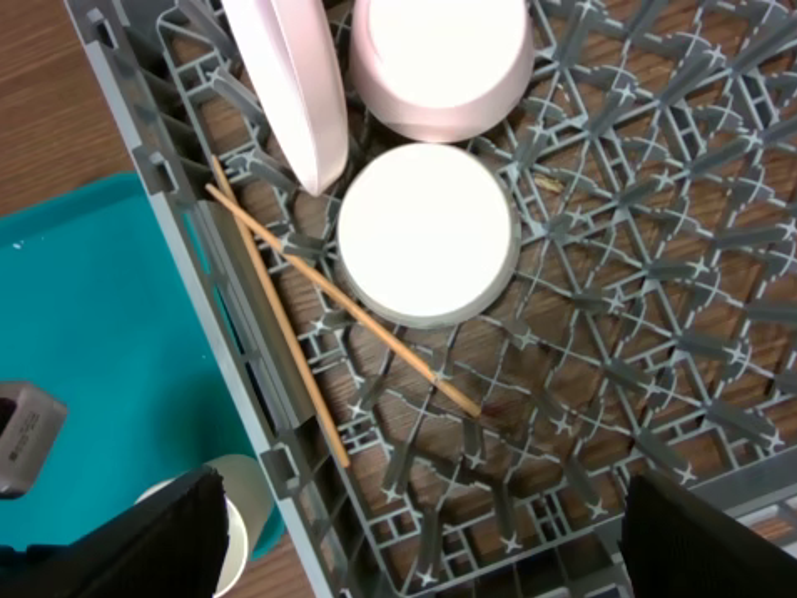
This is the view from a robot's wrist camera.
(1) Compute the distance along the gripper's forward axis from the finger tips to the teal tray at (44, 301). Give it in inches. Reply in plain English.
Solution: Along the gripper's pointing direction, the teal tray at (44, 301) lies ahead of the fingertips by 12.0 inches.
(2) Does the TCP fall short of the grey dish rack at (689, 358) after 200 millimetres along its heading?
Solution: Yes
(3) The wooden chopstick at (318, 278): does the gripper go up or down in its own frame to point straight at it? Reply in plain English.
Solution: For pointing at the wooden chopstick at (318, 278), the required vertical shift in the end effector's frame is down.
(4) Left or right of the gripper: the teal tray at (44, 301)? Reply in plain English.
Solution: Horizontally, the teal tray at (44, 301) is offset from the gripper to the left.
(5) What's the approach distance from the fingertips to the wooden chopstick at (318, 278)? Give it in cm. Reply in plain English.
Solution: Along where the gripper points, the separation between its tips and the wooden chopstick at (318, 278) is 26.2 centimetres.
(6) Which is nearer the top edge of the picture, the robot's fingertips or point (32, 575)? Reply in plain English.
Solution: The robot's fingertips are closer to the top edge than point (32, 575).
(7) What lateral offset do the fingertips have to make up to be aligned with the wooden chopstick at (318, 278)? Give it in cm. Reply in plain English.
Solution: The TCP must translate sideways to align with the wooden chopstick at (318, 278), by 7.1 centimetres to the left.
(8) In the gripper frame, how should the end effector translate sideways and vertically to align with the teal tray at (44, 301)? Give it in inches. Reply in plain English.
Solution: To line the gripper up with the teal tray at (44, 301) in its own frame, it should move 11.6 inches to the left and 4.1 inches down.
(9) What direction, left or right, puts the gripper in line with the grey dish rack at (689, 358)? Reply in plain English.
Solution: To bring the tool in line with the grey dish rack at (689, 358), nudge it right.
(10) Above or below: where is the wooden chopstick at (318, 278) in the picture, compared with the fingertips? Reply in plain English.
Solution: In the picture, the wooden chopstick at (318, 278) is above the fingertips.
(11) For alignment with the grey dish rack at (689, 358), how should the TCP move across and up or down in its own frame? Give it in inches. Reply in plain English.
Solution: Aligning the claw with the grey dish rack at (689, 358) in the gripper's own frame takes 7.1 inches to the right and 4.8 inches down.
